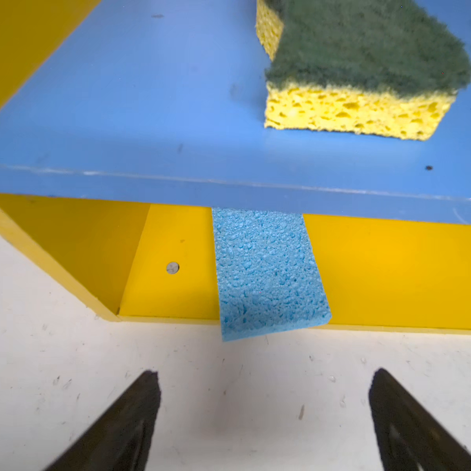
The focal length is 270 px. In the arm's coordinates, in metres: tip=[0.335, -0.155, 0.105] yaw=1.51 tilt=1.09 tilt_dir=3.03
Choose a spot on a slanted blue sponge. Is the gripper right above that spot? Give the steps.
Slanted blue sponge: at (273, 298)
Where the gripper would land: (245, 406)
Gap right in the image ≈ 0.016 m
Gap up in the image ≈ 0.057 m
Image right, in the arm's axes = (cos(yaw), sin(yaw)) = (cos(1.51), sin(1.51)) = (0.061, 0.998)
Image up, in the arm's axes = (-sin(yaw), cos(yaw)) = (-0.998, 0.061)
Move = gap right · image right + gap up · image up = 0.016 · (0.061, 0.998) + 0.057 · (-0.998, 0.061) = (-0.056, 0.019) m
Goal = tip + move = (0.335, -0.155) + (-0.056, 0.019) = (0.279, -0.136) m
Length of the move = √((-0.056)² + 0.019²) = 0.059 m
Lined up (within 0.02 m)? 0.059 ≥ 0.02, so no
